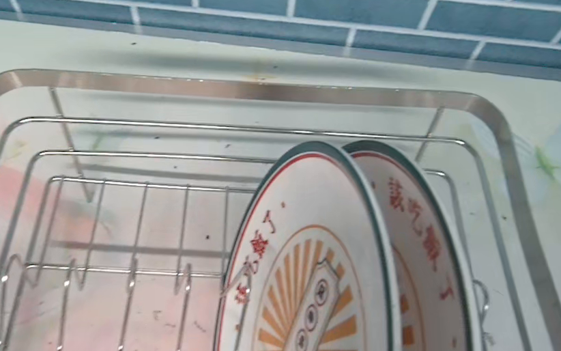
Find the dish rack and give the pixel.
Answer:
(214, 85)

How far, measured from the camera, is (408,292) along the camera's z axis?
0.641 ft

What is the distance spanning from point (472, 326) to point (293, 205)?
9.2 cm

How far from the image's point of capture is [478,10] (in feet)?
1.427

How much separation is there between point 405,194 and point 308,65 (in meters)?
0.261

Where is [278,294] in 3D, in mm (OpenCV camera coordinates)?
(-2, 55, 226)

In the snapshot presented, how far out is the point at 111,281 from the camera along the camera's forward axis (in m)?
0.320

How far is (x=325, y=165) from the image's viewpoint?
0.197m

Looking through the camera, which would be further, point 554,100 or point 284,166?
point 554,100

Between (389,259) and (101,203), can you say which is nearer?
(389,259)

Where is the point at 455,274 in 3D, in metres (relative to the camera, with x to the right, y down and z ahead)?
(0.059, 0.032, 0.163)

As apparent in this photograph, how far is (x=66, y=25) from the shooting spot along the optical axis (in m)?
0.439

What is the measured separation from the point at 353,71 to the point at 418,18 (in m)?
0.078

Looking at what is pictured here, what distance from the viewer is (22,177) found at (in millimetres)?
352

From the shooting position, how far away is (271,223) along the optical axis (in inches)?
9.37

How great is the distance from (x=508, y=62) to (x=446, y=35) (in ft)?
0.245

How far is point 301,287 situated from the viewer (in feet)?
0.685

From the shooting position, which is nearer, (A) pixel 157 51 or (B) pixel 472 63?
(A) pixel 157 51
